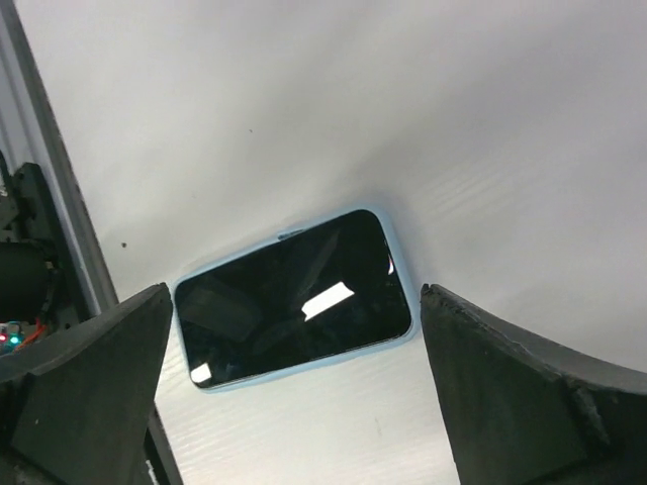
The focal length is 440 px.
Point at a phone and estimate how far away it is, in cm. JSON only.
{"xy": [302, 303], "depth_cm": 24.2}
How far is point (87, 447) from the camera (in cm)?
9.1
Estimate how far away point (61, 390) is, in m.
0.08
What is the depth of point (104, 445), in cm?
9.9
